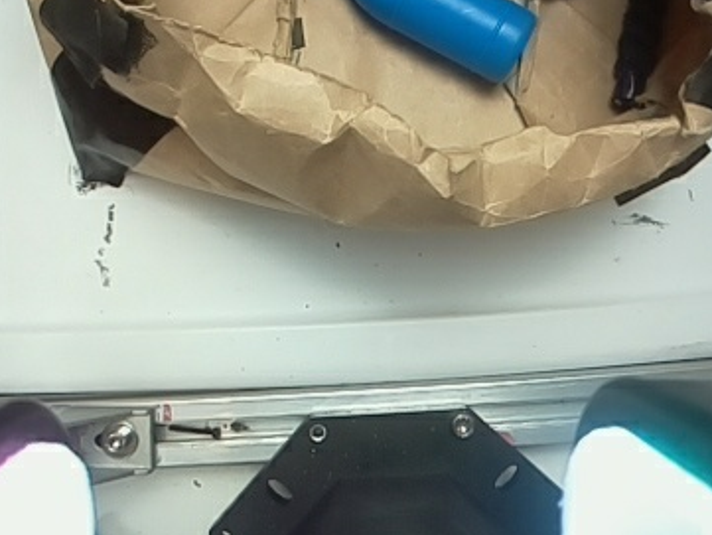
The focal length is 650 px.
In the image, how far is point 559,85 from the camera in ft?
0.98

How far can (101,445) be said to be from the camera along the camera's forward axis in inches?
11.35

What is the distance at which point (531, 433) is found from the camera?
30.0 cm

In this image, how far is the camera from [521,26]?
0.27 metres

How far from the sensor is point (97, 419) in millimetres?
287

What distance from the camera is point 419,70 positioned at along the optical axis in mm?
298

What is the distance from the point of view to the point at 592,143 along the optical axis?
20.2cm

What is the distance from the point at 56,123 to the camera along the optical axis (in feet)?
0.95

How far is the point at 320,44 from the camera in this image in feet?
0.97
